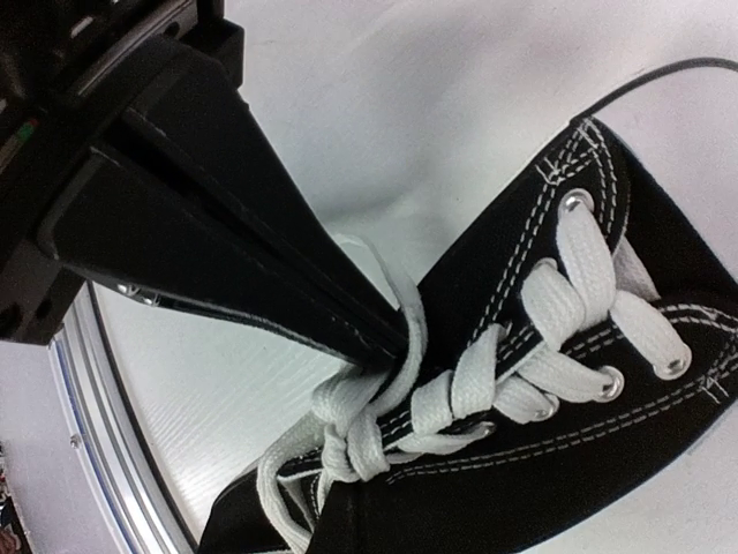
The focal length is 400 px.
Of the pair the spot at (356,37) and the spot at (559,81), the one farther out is the spot at (356,37).
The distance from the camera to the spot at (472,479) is 0.09 meters.
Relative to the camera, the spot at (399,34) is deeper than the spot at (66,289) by 0.06 meters.
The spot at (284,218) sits 0.08 meters from the camera.
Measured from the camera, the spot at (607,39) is 0.10 meters away.
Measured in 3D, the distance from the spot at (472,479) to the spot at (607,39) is 0.15 meters.
